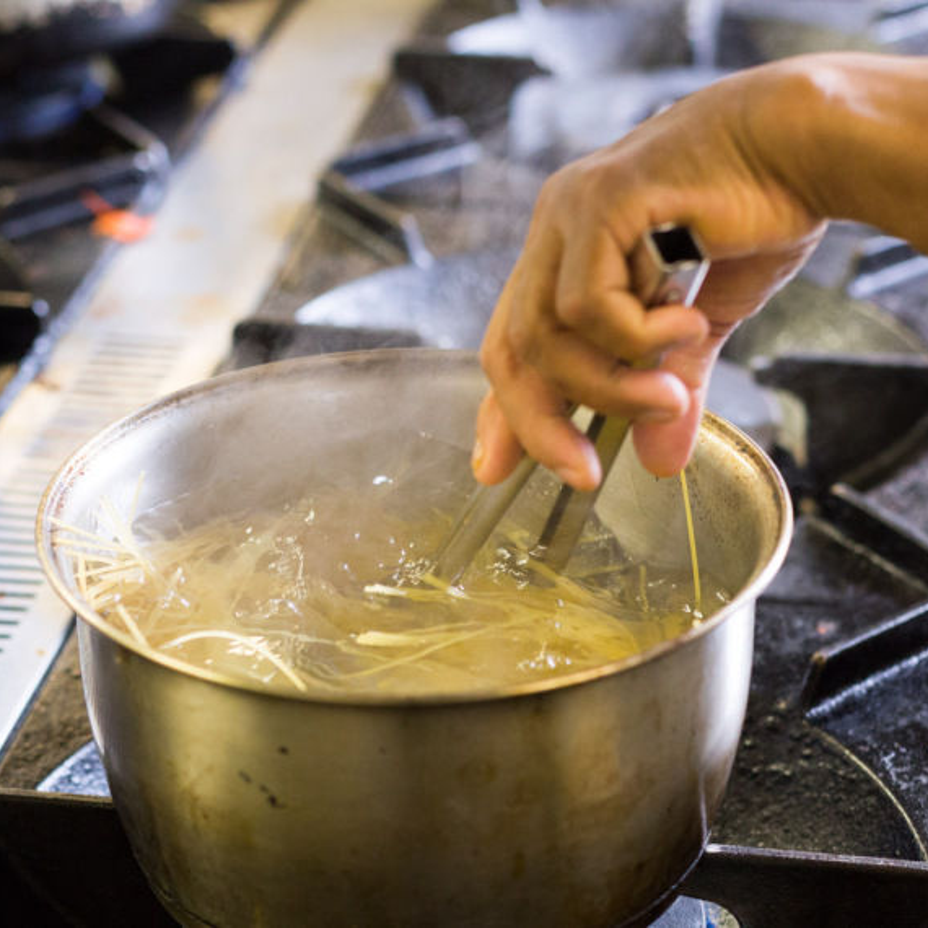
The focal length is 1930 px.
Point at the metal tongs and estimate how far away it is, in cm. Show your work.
Location: (572, 508)
Opposite edges: (451, 583), (696, 238)
Apparent size = √((696 − 451)² + (583 − 238)²) = 423 px
Actual size ≈ 14.0 cm
Depth = focal length × actual size / apparent size = 1930 × 14.0 / 423 = 63.9 cm
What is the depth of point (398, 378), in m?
0.691
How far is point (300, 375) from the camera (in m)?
0.680
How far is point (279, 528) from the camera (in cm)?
70.9
